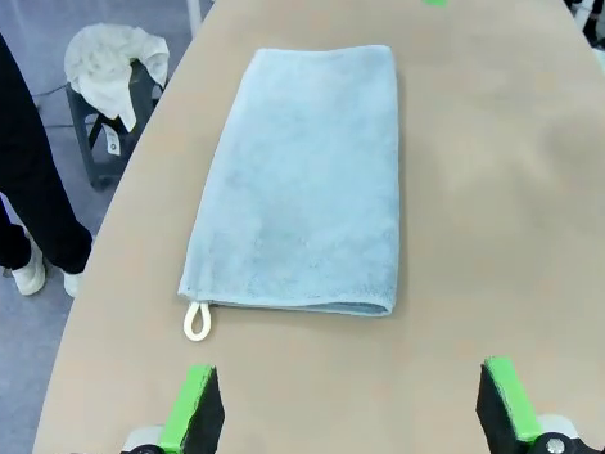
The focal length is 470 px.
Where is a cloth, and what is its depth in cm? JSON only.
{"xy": [100, 53], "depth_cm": 116.5}
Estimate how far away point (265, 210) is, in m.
0.413
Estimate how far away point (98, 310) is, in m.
0.348
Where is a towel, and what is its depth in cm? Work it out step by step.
Position in the image: (297, 223)
Edge pixels: (207, 181), (397, 181)
Size in the image = 397 − 207 = 190 px
Physical size ≈ 18.1 cm
Distance from the camera = focal length × physical size ÷ size in the image = 470 × 18.1 ÷ 190 = 44.8 cm
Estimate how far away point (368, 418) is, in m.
0.322
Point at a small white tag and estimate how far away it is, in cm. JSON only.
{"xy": [112, 139], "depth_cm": 131.3}
